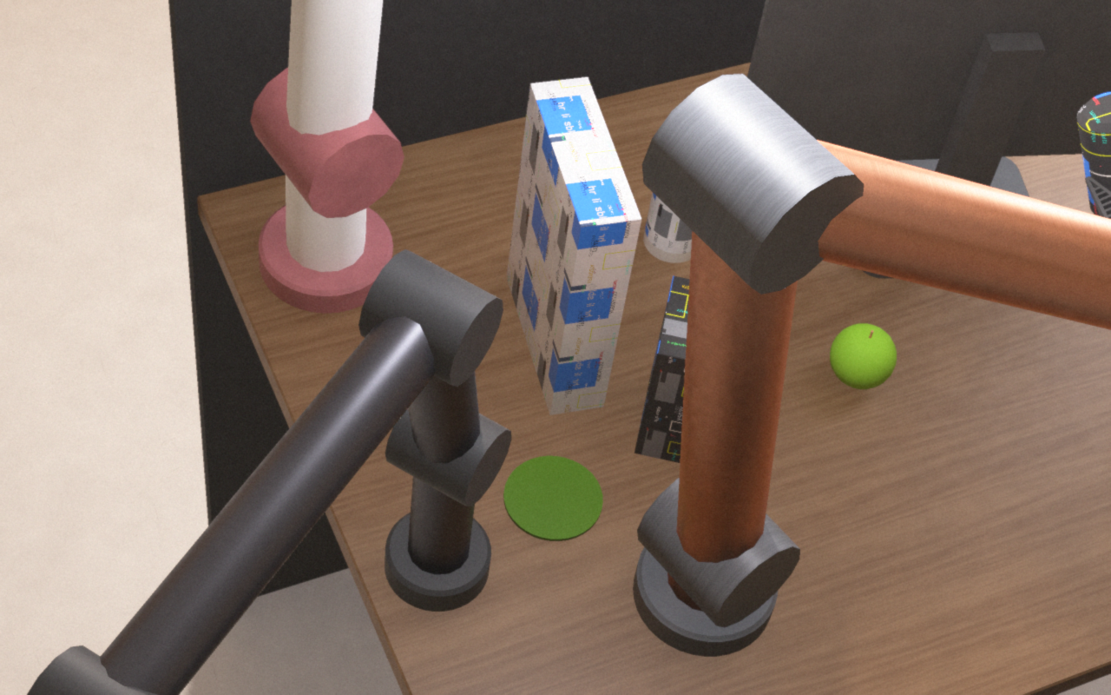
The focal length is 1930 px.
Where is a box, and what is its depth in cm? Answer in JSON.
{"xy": [571, 244], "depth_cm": 173.3}
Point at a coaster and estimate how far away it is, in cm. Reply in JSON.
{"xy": [553, 498], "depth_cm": 184.7}
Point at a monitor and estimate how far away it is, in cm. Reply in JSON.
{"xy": [937, 78], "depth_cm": 194.9}
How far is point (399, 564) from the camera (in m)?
1.75
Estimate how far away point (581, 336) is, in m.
1.82
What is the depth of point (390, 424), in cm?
138.7
